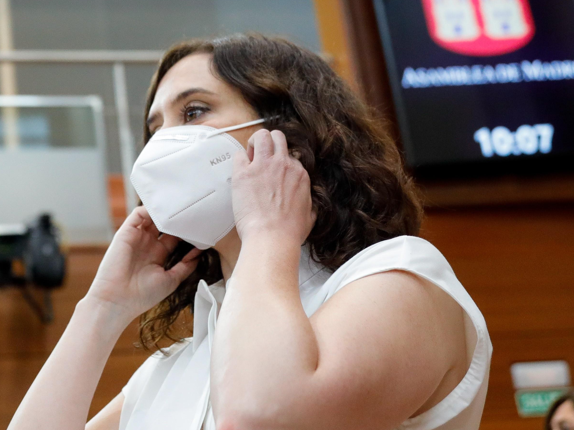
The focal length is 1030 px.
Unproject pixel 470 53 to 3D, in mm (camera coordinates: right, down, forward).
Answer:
(886, -781, 5029)

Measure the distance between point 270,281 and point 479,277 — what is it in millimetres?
4100

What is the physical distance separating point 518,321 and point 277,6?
6511 mm

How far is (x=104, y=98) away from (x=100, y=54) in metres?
2.30

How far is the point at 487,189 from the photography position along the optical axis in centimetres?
504

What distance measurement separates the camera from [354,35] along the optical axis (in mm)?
5065

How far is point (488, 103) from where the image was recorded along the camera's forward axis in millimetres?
4956

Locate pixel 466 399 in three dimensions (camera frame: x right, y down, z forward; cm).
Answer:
(19, 19, 110)

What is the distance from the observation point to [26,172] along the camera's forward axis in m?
5.22

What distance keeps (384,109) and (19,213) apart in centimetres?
190

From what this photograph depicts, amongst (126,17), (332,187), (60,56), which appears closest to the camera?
(332,187)

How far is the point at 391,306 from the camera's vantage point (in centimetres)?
103

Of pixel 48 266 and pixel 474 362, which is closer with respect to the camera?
pixel 474 362

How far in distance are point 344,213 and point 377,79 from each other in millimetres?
3779

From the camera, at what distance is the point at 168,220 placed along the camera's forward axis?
1.32 m

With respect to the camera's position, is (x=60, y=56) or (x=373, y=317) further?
(x=60, y=56)

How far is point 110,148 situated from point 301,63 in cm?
408

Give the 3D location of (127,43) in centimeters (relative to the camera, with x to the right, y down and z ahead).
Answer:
(-160, -173, 1026)

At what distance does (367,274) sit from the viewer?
107cm

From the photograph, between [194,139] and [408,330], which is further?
[194,139]

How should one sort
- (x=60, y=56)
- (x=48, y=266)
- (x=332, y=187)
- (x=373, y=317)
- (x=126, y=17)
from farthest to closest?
(x=126, y=17) → (x=60, y=56) → (x=48, y=266) → (x=332, y=187) → (x=373, y=317)

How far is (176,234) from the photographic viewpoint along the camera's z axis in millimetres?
1335

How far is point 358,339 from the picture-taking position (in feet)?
3.23
